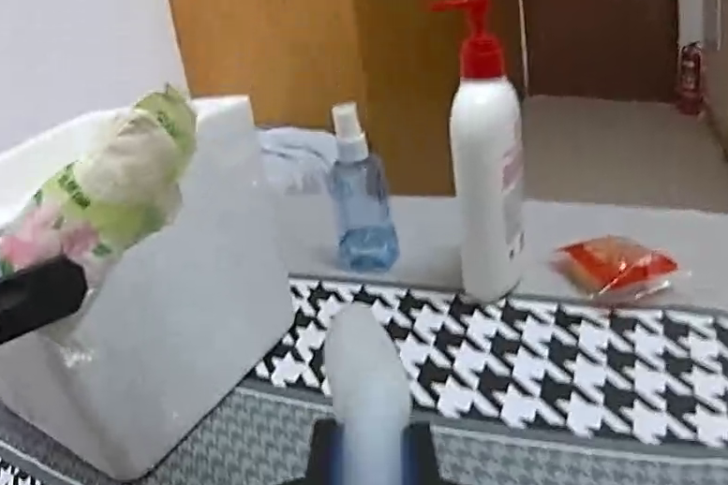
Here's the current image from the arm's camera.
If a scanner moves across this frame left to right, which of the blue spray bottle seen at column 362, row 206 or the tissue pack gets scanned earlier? the tissue pack
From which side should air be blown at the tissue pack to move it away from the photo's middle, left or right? right
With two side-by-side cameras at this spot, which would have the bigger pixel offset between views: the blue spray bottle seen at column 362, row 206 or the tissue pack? the tissue pack
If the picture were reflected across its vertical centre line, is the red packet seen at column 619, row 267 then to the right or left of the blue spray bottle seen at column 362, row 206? left
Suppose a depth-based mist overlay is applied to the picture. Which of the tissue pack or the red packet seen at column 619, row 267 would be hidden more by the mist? the red packet
